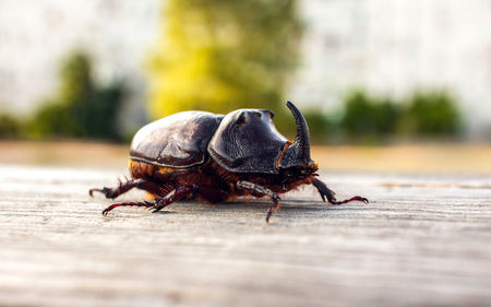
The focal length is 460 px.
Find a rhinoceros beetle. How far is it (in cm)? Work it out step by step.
Location: (218, 161)
Opposite edges: (90, 191), (364, 198)
Size in pixels = sqrt((364 - 90)**2 + (198 - 191)**2) = 274 px
Physical size ~ 4.4 cm
Distance from the camera = focal length * physical size / size in pixels = 460 * 4.4 / 274 = 7.4 cm
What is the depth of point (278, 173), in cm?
6.8
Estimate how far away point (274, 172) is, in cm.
6.8
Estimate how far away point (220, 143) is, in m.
0.07
